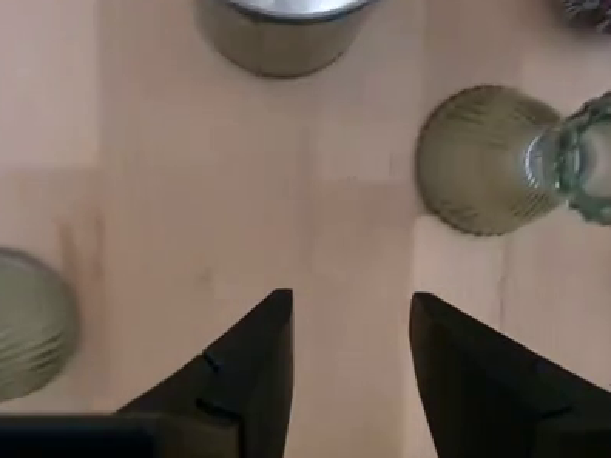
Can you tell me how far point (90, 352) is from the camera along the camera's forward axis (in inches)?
8.91

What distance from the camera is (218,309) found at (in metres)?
0.229

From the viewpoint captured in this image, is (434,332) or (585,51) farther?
(585,51)

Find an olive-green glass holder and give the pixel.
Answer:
[545, 154]

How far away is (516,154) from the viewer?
18.1 centimetres

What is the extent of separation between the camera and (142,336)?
0.227 meters

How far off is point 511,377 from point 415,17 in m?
0.192

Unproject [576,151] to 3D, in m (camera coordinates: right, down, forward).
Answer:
(0.079, -0.023, 0.145)

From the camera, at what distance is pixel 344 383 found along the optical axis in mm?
237

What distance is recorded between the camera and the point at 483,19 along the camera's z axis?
0.223 metres

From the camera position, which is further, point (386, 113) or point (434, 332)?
point (386, 113)

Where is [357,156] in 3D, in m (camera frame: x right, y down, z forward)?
(0.023, -0.033, 0.226)

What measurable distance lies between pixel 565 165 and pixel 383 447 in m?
0.163

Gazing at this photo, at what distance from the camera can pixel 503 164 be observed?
188 millimetres

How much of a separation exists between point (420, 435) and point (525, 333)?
7.2 cm

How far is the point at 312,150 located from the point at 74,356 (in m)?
0.142

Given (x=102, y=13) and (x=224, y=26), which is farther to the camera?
(x=102, y=13)

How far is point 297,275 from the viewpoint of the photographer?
0.754 ft
